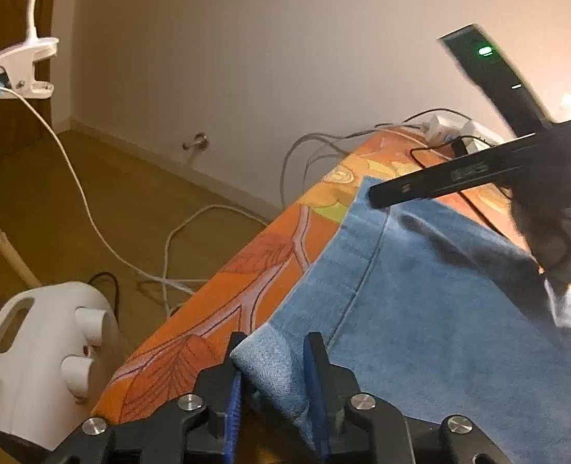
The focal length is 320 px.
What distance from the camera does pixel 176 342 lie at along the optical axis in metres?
0.116

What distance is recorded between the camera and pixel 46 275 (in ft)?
1.743

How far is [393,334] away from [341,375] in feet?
0.210

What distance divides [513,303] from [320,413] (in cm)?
17.7

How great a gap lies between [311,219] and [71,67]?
4.413 feet

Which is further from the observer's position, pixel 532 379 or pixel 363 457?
pixel 532 379

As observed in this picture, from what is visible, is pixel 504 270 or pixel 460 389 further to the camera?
pixel 504 270

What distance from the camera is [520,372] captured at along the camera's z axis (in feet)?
0.413

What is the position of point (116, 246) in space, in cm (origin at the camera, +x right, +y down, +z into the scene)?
(-38.1, 2.7, 63.7)

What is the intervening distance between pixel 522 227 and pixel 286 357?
0.190 metres

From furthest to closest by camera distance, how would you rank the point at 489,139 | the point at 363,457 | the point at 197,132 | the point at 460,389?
the point at 197,132, the point at 489,139, the point at 460,389, the point at 363,457

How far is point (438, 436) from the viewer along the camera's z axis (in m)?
0.059

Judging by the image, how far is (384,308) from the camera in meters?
0.151

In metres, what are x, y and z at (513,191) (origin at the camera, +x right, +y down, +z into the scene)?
(0.159, -0.032, 0.176)

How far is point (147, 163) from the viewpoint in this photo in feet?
3.173

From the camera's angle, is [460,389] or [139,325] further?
[139,325]

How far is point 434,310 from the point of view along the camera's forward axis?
0.157m

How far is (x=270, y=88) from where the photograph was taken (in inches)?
25.72

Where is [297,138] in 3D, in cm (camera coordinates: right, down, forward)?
(2.8, -21.0, 68.7)

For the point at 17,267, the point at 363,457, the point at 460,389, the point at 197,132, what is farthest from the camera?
the point at 197,132

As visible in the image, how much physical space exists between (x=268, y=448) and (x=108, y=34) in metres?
1.177

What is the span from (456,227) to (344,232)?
0.358ft

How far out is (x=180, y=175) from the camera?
2.988ft
